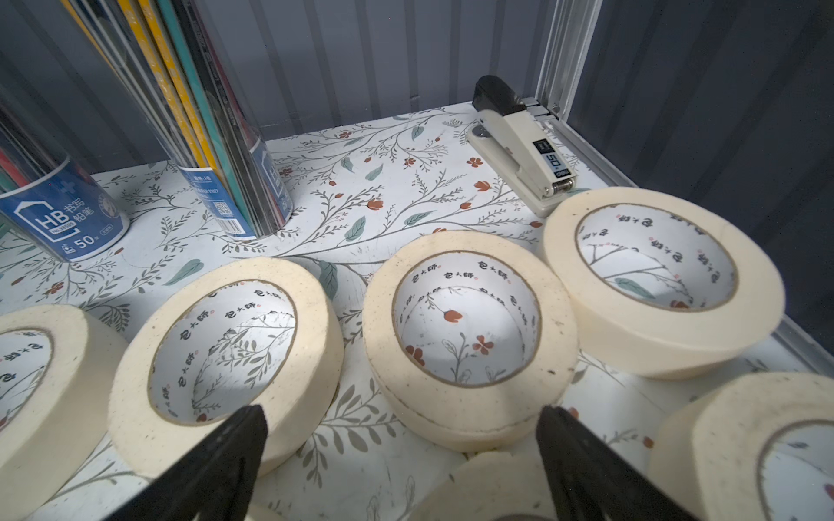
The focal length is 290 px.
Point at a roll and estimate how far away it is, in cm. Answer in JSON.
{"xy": [470, 326], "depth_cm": 19.6}
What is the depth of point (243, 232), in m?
0.265
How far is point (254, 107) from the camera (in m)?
0.396
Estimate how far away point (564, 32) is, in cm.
36.5
